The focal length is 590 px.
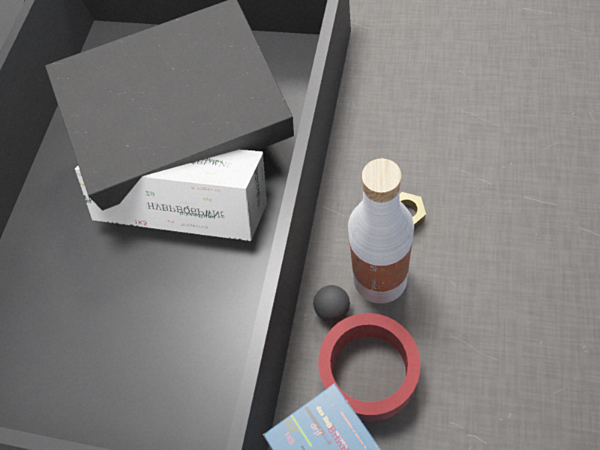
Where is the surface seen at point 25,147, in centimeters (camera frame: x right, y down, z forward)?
(-35.7, -10.1, 77.1)

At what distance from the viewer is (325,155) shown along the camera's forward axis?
2.435 feet

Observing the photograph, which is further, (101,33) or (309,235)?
(101,33)

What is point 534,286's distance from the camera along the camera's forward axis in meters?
0.644

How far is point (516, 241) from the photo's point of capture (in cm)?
66.8

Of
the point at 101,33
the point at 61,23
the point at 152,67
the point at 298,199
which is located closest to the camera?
the point at 298,199

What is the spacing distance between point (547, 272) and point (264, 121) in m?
0.353

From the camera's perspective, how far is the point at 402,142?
741mm

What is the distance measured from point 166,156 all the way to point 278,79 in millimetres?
228

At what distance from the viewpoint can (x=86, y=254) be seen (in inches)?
28.41

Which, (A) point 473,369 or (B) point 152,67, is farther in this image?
(B) point 152,67

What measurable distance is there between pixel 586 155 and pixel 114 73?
1.841 feet

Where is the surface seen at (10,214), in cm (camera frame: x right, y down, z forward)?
(-37.1, -1.4, 75.8)

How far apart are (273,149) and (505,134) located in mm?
287

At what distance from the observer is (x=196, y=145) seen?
0.652m

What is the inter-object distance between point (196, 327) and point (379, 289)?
0.695 ft

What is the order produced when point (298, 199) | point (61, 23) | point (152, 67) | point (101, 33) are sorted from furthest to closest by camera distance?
point (101, 33) > point (61, 23) > point (152, 67) > point (298, 199)

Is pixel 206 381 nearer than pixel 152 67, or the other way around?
pixel 206 381

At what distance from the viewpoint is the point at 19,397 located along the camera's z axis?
655 mm

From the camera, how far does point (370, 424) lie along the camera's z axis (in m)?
0.603

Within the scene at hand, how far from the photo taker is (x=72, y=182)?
0.770 meters

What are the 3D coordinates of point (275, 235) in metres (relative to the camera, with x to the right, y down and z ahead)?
(-0.024, 0.010, 0.573)

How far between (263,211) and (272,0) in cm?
28.9
